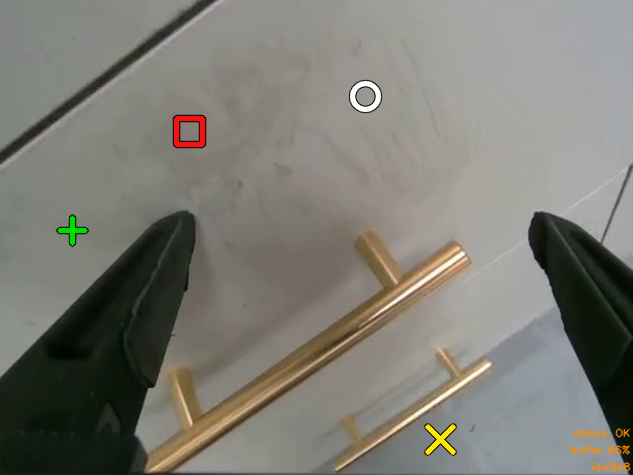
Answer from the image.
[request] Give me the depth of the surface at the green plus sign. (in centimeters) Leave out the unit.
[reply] 10.8
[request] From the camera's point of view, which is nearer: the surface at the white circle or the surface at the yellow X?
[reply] surface at the white circle
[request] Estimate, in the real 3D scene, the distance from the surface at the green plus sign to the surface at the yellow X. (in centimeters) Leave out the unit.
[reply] 57.4
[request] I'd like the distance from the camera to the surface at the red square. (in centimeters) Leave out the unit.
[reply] 10.8
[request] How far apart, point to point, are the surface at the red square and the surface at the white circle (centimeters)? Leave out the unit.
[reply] 4.8
